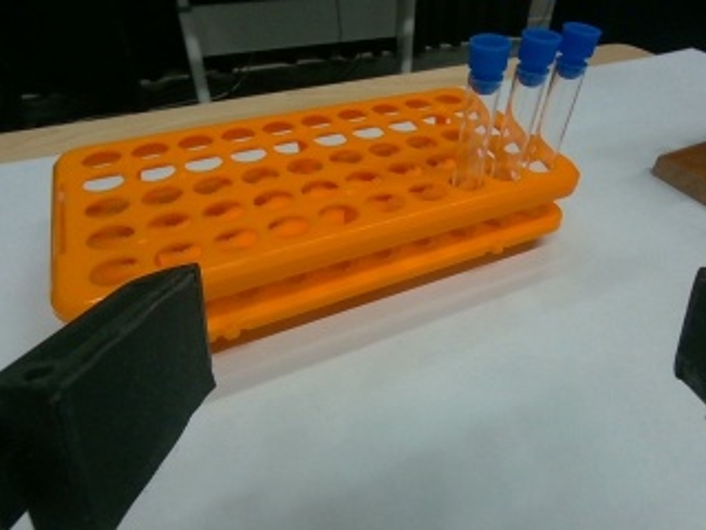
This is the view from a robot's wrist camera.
**Question:** From the surface at x=51, y=71, how far is the surface at x=47, y=179 in mm? Digits only.
**Answer:** 1637

**Question:** The surface at x=51, y=71 — depth in mm? Digits only.
**Answer:** 1646

**Question:** Give the depth of the surface at x=689, y=43 relative to the camera. [mm] Digits only.
**Answer:** 1049

**Question:** i need the depth for the surface at x=47, y=179
[mm] Digits only.
**Answer:** 325

